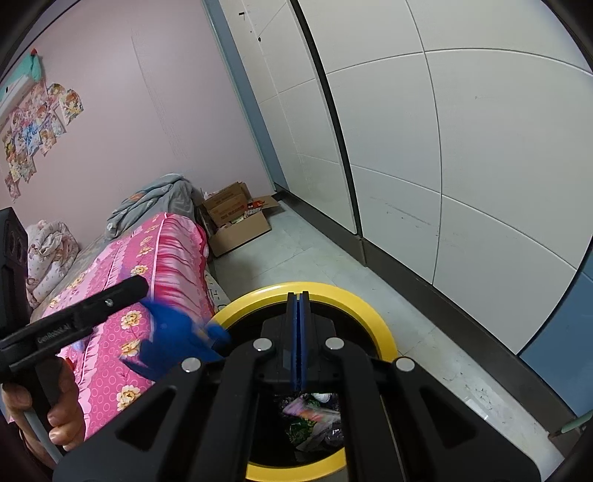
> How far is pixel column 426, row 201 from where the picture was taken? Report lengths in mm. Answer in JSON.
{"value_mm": 492}
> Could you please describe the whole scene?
This is a bedroom with a pale wall decorated with pictures on the left and large white panels along the right. A bed with patterned bedding stands on the left, and some belongings are gathered near the far corner. In the foreground, a hand and black gripper equipment are visible above a round container with assorted items inside.
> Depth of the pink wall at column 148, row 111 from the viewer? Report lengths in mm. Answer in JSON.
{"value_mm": 1193}
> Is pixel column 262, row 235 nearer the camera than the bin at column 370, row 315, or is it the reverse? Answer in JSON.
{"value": "bin at column 370, row 315"}
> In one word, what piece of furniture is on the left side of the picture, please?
Bed
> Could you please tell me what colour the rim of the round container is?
Yellow
